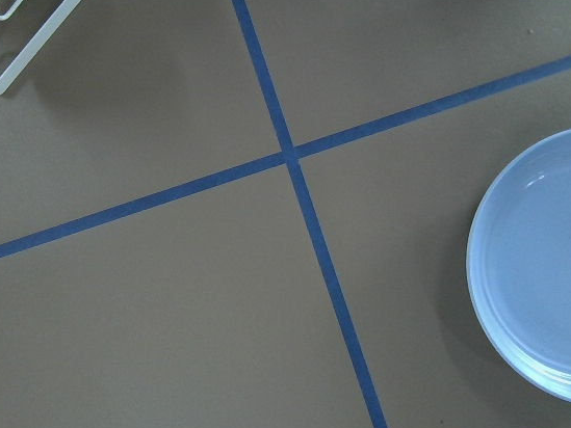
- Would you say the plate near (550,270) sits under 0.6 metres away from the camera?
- yes
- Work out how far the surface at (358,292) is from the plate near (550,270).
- around 0.147 metres
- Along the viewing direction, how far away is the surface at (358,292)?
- around 0.374 metres
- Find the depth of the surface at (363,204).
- around 0.377 metres
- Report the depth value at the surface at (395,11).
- around 0.383 metres
